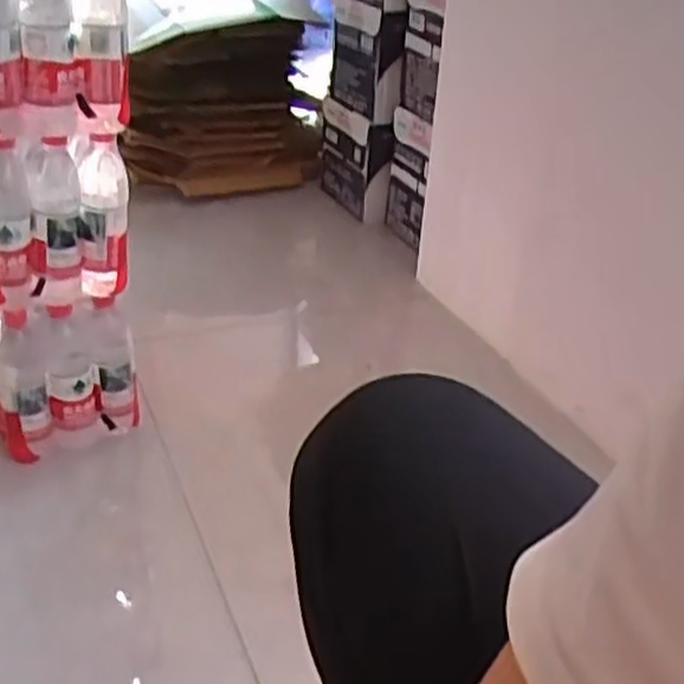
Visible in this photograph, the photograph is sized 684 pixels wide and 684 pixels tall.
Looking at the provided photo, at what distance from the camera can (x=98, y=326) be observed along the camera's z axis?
43.57 inches

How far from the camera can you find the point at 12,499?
3.538 ft

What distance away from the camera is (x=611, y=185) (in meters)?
1.114

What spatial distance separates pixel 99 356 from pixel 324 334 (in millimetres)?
470

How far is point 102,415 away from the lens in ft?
3.745

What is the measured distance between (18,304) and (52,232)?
10.4 cm

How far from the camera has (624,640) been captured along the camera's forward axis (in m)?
0.275

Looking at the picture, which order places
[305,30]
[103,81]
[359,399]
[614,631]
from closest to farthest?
[614,631], [359,399], [103,81], [305,30]

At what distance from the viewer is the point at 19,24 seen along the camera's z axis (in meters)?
0.882

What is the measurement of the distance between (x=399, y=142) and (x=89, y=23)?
0.916 meters

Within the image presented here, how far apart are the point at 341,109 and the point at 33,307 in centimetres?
96.9

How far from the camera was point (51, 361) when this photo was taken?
1.089 m

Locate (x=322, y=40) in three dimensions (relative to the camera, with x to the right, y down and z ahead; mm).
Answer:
(-50, -772, 2173)

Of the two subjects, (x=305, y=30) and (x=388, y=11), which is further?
(x=305, y=30)

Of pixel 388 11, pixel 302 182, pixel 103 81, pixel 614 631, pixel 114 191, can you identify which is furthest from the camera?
pixel 302 182

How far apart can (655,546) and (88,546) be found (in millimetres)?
1003

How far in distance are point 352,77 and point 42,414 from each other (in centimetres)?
105.2

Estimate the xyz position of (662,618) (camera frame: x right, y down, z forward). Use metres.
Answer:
(0.101, 0.087, 0.266)

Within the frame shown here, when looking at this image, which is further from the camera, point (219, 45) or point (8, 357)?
point (219, 45)

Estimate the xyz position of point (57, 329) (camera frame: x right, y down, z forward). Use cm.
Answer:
(-35.9, -1.6, 107.6)

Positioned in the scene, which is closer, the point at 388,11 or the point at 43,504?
the point at 43,504

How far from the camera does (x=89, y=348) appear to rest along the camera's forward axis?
110.5 centimetres

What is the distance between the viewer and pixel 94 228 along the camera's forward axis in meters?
1.052
